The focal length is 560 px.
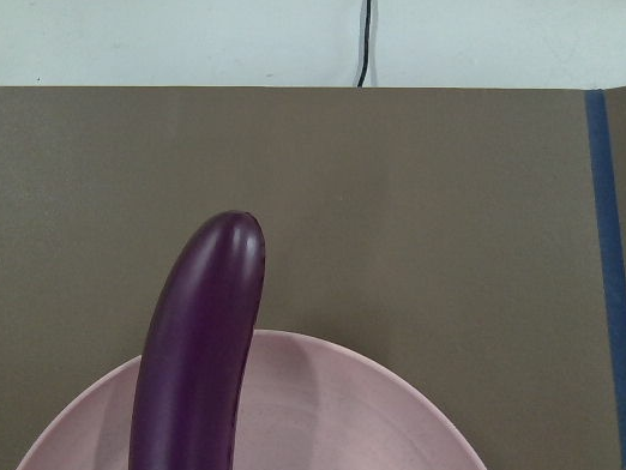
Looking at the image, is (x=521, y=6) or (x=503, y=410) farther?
(x=521, y=6)

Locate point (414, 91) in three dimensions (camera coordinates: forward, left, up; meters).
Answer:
(0.324, -0.058, 0.082)

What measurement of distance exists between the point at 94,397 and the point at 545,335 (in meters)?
0.215

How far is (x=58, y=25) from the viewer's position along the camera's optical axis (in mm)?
473

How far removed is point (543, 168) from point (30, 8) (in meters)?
0.440

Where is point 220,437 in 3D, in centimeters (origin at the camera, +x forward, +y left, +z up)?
(21.2, 3.6, -7.8)

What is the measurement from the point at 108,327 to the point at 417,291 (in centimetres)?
16.3

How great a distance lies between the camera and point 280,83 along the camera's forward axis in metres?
0.439

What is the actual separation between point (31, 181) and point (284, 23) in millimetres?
242

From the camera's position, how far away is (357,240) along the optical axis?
297mm

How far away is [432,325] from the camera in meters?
0.279

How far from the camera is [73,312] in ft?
0.964

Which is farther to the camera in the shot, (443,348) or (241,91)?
(241,91)

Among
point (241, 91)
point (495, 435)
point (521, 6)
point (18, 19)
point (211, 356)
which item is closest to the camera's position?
point (211, 356)

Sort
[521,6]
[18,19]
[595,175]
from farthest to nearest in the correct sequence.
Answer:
[18,19] > [521,6] > [595,175]

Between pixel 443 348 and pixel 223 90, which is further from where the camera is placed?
pixel 223 90

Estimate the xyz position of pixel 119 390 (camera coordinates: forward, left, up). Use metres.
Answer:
(0.250, 0.089, -0.071)

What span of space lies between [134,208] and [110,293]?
1.96 inches

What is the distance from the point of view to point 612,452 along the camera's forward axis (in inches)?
10.02

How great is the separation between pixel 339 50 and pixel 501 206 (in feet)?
0.694

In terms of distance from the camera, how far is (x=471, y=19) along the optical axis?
44.6cm

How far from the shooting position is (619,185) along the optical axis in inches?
11.69

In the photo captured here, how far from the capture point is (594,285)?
0.280 metres
